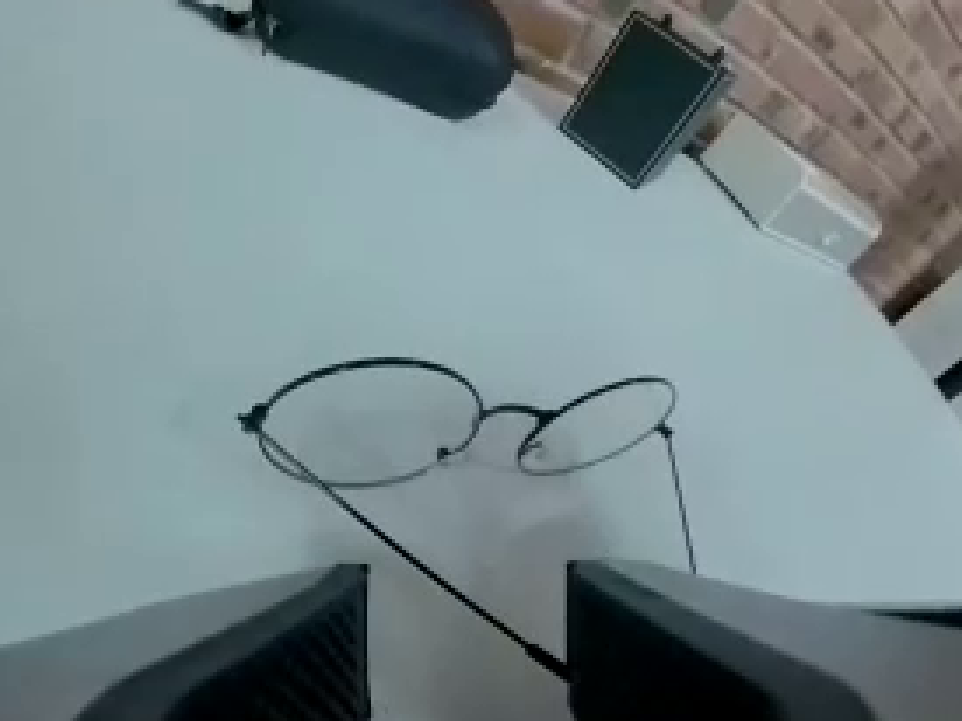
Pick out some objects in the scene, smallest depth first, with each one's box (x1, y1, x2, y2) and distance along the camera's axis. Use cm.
- black wire-frame eyeglasses: [238, 357, 700, 679]; 15.4 cm
- white box: [700, 112, 882, 270]; 53.4 cm

